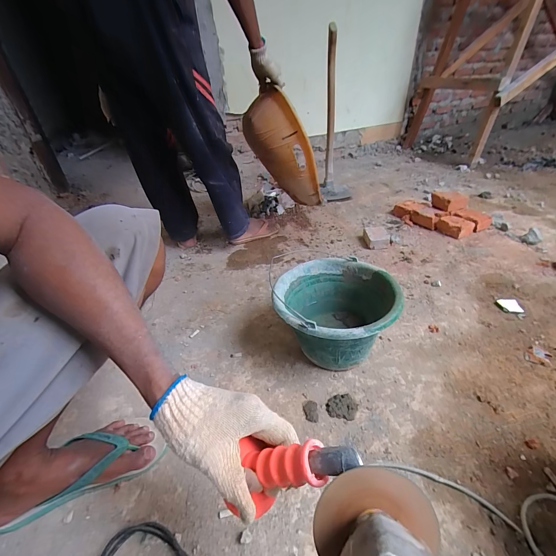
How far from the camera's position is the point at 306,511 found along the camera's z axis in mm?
450

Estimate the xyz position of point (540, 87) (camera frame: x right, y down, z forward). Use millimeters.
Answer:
(1646, -1193, 1819)

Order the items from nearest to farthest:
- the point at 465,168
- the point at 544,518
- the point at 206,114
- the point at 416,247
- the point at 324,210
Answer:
the point at 544,518
the point at 206,114
the point at 416,247
the point at 324,210
the point at 465,168

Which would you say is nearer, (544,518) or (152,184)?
(544,518)

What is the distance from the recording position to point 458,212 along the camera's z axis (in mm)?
1065

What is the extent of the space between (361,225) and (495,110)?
0.862m

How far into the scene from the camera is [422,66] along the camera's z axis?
4.857 ft

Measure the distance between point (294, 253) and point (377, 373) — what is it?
0.517 m

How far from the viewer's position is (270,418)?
29.3cm

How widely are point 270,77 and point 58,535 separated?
1.029 metres

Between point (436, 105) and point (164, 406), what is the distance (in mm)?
2123

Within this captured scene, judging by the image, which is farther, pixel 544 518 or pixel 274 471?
pixel 544 518

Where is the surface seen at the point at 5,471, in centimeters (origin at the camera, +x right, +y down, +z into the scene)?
(-38.2, 27.1, 40.7)

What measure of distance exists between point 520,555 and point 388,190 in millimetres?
1268

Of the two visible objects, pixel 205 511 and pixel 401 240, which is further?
pixel 401 240

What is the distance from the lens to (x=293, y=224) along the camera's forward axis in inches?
46.81

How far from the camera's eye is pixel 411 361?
2.147ft

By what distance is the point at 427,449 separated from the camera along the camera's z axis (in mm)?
509

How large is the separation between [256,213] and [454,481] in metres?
1.068

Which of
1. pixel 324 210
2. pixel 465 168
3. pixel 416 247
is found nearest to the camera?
pixel 416 247

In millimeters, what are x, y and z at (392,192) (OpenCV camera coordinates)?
(528, -393, 1339)

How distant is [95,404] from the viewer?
0.607m

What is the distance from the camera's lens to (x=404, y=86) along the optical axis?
5.032 ft
